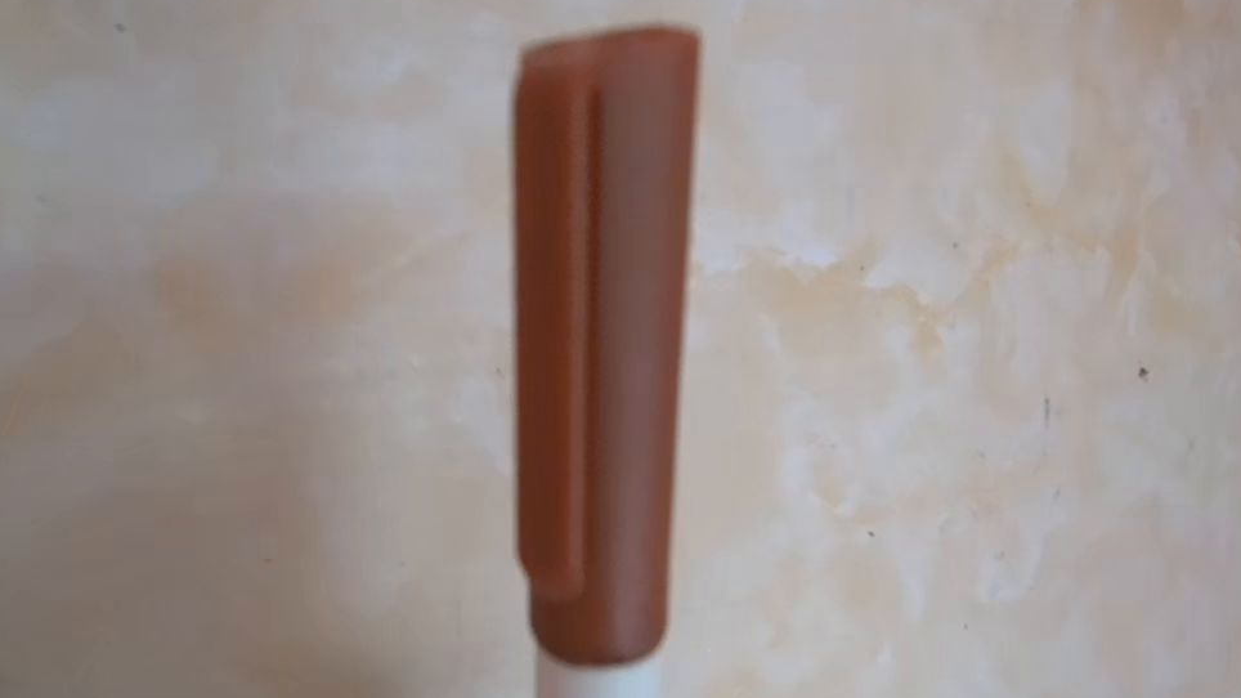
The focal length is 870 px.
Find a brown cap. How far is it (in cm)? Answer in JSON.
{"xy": [603, 93], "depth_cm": 5.1}
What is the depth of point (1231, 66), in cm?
24.6
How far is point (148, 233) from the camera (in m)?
0.096
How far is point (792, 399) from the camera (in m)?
0.152
